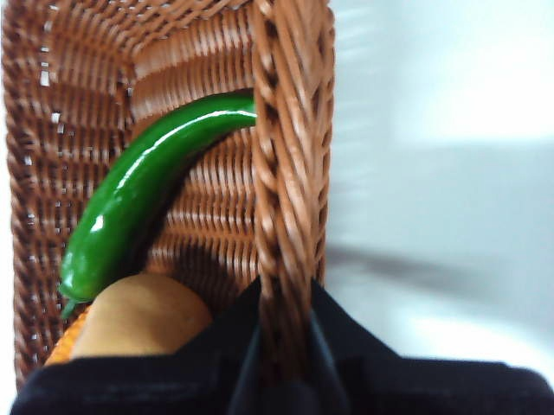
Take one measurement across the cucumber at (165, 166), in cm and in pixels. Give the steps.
Actual span: about 11.9 cm
Endpoints: (64, 296), (223, 93)
Span in the image = sqrt((223 - 64)^2 + (296 - 93)^2) = 258 px
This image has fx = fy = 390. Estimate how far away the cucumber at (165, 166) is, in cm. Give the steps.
Distance = focal length * actual span / span in the image = 390 * 11.9 / 258 = 18.0 cm
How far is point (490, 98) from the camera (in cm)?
16.0
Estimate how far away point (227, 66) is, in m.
0.178
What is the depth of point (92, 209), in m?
0.177
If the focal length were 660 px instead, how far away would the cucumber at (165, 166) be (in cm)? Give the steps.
Distance = focal length * actual span / span in the image = 660 * 11.9 / 258 = 30.4 cm
